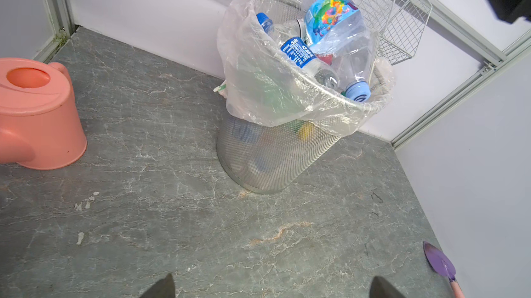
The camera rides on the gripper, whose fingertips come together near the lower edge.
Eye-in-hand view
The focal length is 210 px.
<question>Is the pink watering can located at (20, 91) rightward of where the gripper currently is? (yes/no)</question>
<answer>No</answer>
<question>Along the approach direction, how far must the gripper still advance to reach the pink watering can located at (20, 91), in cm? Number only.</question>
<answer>21.2</answer>
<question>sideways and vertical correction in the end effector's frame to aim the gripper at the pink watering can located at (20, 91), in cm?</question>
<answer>30.1 left / 5.2 up</answer>
